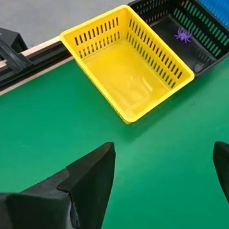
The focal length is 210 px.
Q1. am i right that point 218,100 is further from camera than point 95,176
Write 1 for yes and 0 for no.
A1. 1

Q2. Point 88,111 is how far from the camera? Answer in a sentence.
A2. The estimated depth of point 88,111 from the camera is 296 millimeters.

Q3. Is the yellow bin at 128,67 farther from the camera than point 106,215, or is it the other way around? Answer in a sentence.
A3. Between the yellow bin at 128,67 and point 106,215, the greater distance from the camera belongs to the yellow bin at 128,67.

